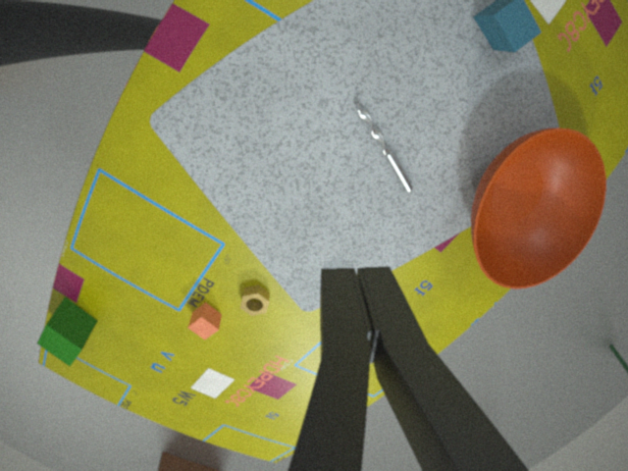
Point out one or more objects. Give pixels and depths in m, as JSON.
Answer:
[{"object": "bowl", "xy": [537, 207], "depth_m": 0.385}, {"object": "cube", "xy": [507, 25], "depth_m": 0.247}, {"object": "nut", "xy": [255, 305], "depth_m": 0.424}, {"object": "block", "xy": [205, 321], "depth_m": 0.404}]

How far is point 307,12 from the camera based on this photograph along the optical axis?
0.273m

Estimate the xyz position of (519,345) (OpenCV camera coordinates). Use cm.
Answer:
(117.5, 62.1, 170.4)

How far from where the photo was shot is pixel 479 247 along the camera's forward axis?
0.366 meters

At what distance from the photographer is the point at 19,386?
1.699 metres

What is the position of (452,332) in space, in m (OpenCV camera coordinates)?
(0.209, 0.144, 0.487)

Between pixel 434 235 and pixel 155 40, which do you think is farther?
pixel 434 235

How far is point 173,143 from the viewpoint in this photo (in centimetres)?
32.3

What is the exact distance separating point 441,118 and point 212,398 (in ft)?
1.751

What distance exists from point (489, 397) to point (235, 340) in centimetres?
216.1

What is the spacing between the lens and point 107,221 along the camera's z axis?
35.9 cm

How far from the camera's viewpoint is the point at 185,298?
42.0 centimetres

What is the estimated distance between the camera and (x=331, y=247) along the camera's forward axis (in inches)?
15.61

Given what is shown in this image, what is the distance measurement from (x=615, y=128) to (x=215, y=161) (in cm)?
51.5

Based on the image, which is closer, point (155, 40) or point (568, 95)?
point (155, 40)

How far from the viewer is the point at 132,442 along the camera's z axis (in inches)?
79.07

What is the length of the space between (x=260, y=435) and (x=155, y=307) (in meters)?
0.356
